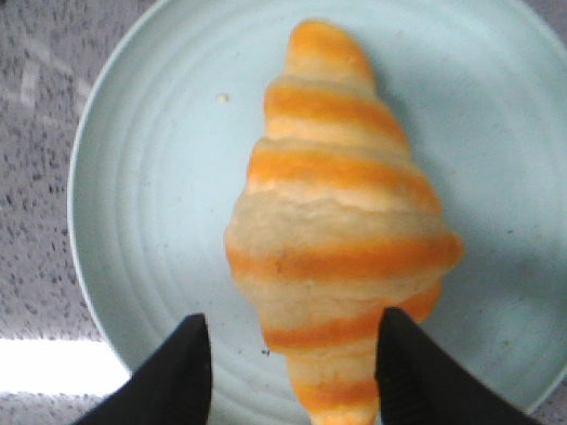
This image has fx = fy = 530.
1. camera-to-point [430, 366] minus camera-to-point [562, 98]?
approx. -12.0 cm
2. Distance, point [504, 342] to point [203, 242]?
approx. 12.7 cm
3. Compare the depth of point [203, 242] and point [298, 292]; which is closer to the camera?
point [298, 292]
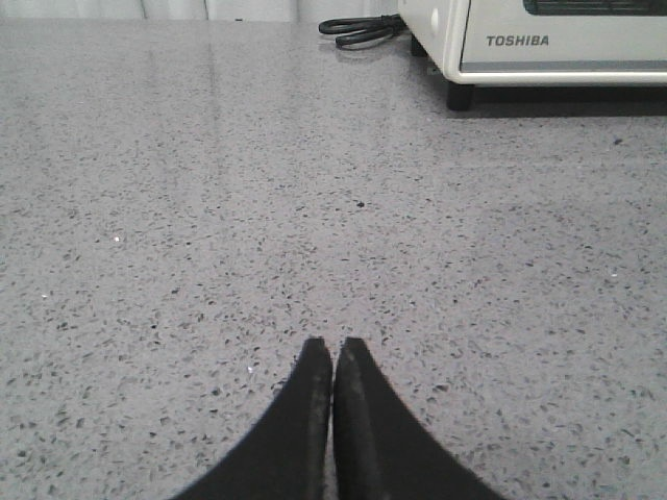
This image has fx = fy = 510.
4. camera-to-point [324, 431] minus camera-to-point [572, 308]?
approx. -12.4 cm
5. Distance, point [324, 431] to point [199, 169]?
approx. 24.0 cm
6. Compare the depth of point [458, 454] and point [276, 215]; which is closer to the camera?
point [458, 454]
